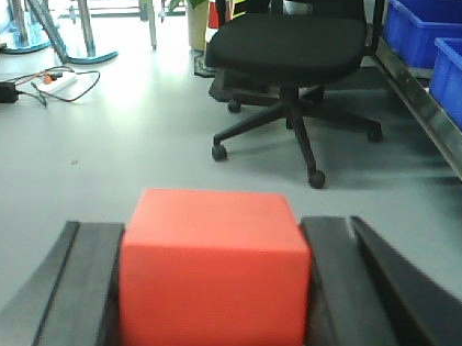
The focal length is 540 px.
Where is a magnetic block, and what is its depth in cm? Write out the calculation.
Position in the image: (214, 267)
Edges: (120, 288), (307, 288)
Span in pixels = 307 − 120 = 187 px
Physical span ≈ 3.0 cm
Distance = focal length × physical span ÷ span in pixels = 540 × 3.0 ÷ 187 = 8.7 cm
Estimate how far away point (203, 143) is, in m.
2.07
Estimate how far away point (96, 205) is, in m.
1.75
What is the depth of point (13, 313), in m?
0.08
